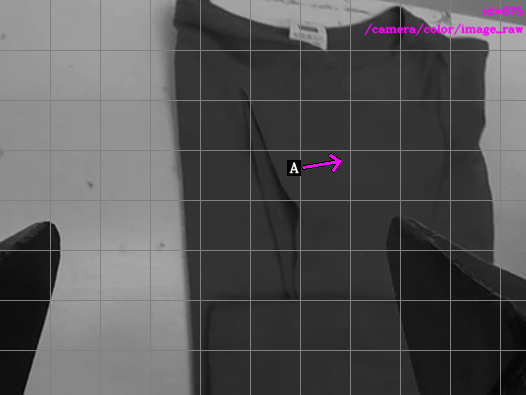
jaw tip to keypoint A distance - 259 mm
